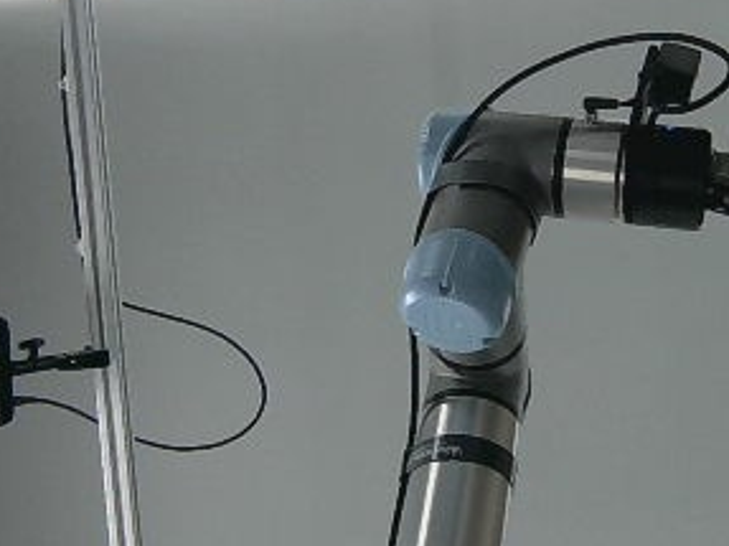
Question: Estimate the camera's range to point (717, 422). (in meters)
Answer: Approximately 2.45 meters.

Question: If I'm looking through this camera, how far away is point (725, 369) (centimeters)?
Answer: Close to 245 centimeters.

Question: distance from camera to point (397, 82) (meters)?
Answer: Point (397, 82) sits about 2.55 meters away.

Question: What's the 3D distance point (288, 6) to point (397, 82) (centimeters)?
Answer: It comes to 29 centimeters.

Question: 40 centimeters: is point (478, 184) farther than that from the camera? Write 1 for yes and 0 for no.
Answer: 1

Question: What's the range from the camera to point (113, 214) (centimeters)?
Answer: 144 centimeters.

